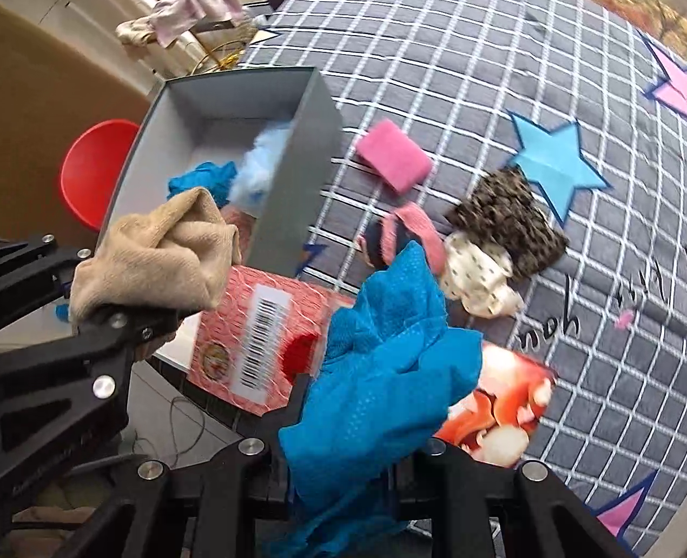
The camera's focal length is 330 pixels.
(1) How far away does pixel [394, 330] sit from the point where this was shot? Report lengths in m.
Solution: 0.09 metres
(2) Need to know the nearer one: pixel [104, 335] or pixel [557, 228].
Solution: Pixel [104, 335]
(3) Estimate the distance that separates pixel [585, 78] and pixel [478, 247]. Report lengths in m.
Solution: 0.29 metres
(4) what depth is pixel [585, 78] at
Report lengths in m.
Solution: 0.27 metres
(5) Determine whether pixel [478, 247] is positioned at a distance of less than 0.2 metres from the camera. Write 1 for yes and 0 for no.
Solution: 0
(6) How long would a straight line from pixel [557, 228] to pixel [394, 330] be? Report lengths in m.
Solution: 0.27 metres
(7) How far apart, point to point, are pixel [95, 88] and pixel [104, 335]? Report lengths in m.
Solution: 0.99 metres
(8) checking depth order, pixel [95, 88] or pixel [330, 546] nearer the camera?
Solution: Pixel [330, 546]
